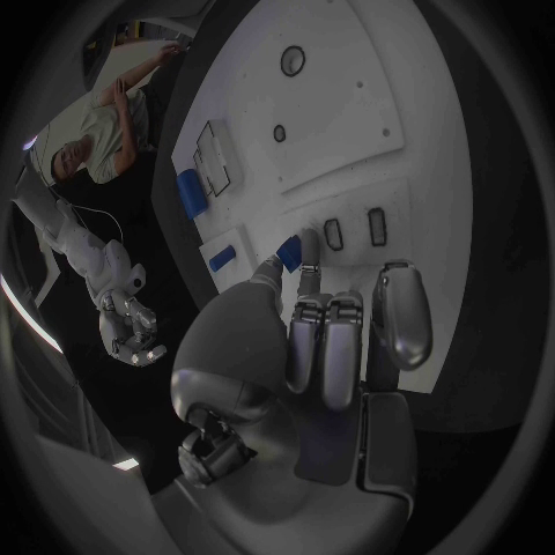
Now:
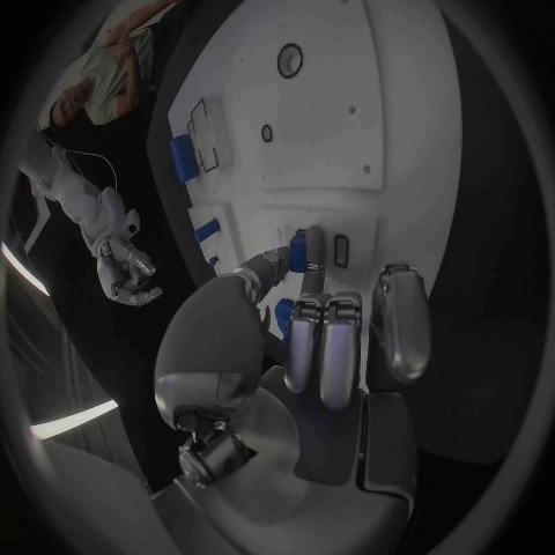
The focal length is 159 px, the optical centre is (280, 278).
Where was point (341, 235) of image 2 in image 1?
[375, 208]
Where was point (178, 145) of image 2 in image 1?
[185, 178]
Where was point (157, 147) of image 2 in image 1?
[162, 195]
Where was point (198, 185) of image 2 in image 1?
[208, 219]
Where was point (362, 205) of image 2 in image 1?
[387, 172]
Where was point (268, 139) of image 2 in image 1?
[281, 138]
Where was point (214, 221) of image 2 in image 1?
[229, 248]
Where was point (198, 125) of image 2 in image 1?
[205, 152]
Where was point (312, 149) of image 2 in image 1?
[329, 131]
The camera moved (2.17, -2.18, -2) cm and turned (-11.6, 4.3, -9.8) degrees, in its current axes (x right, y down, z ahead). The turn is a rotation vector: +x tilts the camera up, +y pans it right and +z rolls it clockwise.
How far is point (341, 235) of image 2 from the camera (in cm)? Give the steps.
Same point in image 1: (375, 208)
Lens distortion: too large to triangulate
Depth by eye ≈ 11.6 cm
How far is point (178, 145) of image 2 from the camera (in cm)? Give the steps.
Same point in image 1: (185, 178)
Lens distortion: too large to triangulate
Depth by eye ≈ 17.8 cm
